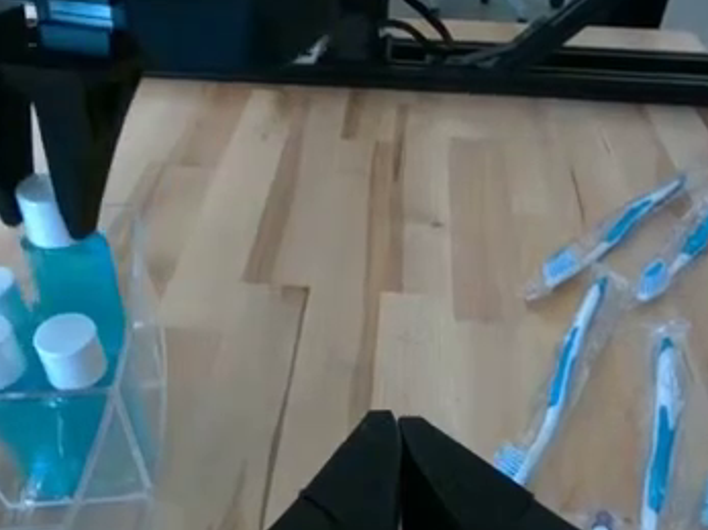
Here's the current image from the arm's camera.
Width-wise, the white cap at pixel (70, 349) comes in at 2.0 centimetres.
